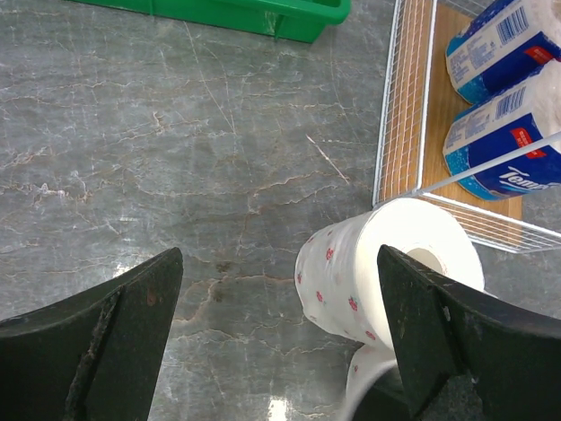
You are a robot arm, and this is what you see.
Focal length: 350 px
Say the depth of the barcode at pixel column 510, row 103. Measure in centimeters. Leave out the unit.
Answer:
31.6
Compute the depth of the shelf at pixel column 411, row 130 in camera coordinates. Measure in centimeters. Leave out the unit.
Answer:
33.9
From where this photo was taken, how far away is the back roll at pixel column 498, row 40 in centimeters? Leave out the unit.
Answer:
34.5
